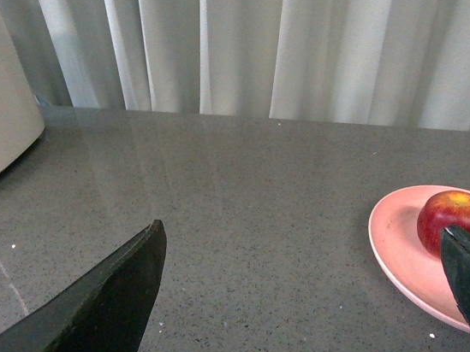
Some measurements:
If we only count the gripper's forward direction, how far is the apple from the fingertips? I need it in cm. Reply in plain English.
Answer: To be level with the apple, the gripper must still advance 21.7 centimetres.
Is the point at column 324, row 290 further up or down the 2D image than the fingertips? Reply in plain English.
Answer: In the 2D image, the point at column 324, row 290 appears further down.
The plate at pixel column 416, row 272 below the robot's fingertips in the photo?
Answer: Yes.
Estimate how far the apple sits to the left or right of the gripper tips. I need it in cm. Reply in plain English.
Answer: The horizontal offset in the image from the tool tip to the apple is 20.0 centimetres to the right.
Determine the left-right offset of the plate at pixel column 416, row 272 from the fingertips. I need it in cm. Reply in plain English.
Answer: Compared with the fingertips, the plate sits off to the side by 15.7 centimetres to the right.
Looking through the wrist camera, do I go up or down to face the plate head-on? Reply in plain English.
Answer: Pointing the TCP at the plate means moving it in the image down.
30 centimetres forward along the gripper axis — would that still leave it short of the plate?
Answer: No
